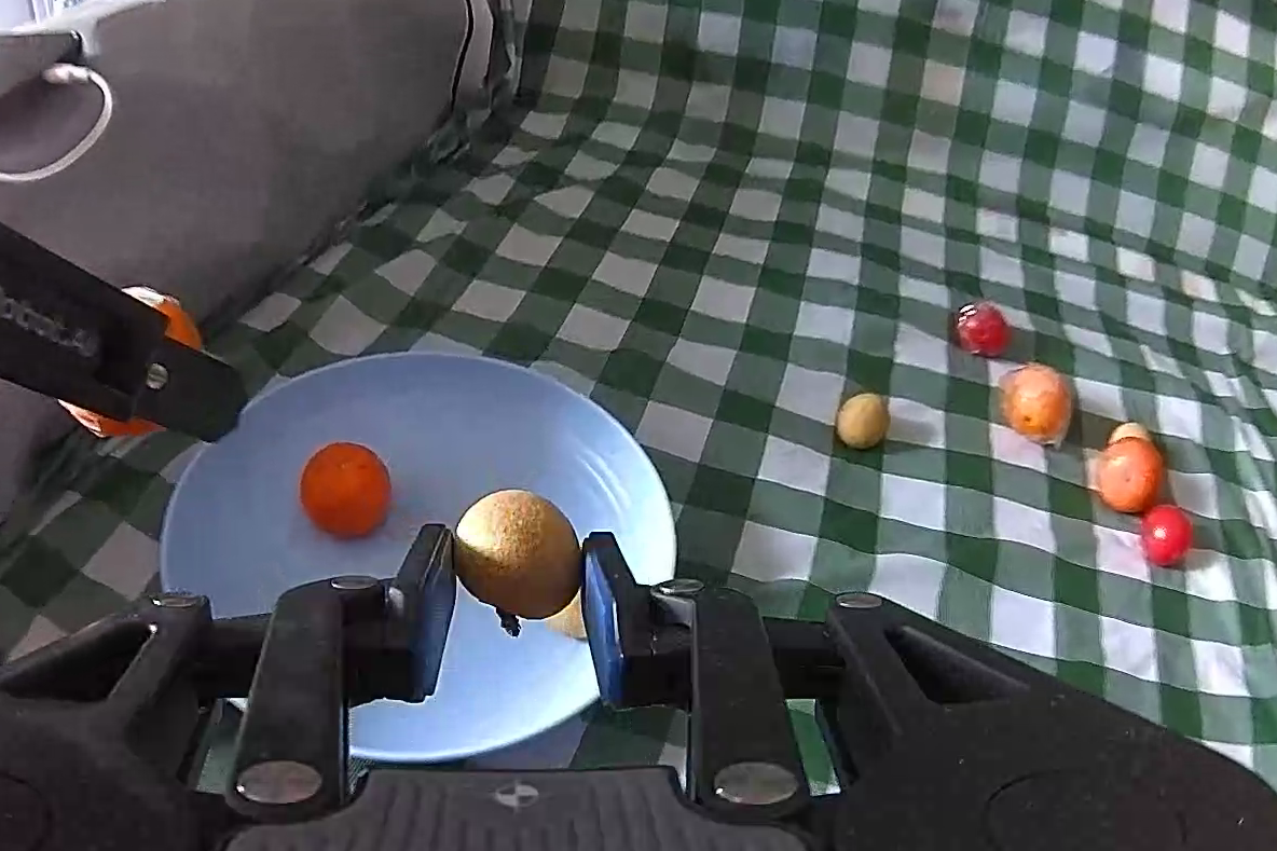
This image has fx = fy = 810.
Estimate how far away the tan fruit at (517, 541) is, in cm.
13.3
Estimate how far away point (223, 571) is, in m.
0.292
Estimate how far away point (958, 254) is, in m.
0.505
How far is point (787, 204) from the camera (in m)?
0.547
